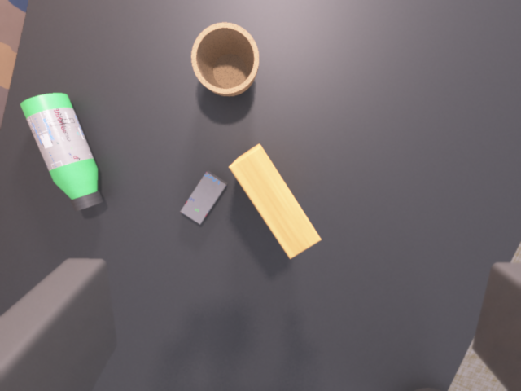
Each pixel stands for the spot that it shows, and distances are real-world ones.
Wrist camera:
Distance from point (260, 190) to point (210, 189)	15 cm
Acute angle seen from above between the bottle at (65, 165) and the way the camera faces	13 degrees
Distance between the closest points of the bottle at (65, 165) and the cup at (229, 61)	14 cm
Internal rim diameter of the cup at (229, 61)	5 cm
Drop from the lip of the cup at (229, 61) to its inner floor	6 cm
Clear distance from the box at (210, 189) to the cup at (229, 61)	8 cm
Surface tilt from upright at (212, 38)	3 degrees
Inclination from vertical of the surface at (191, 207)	90 degrees
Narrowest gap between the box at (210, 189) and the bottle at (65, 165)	8 cm
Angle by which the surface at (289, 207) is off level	0 degrees
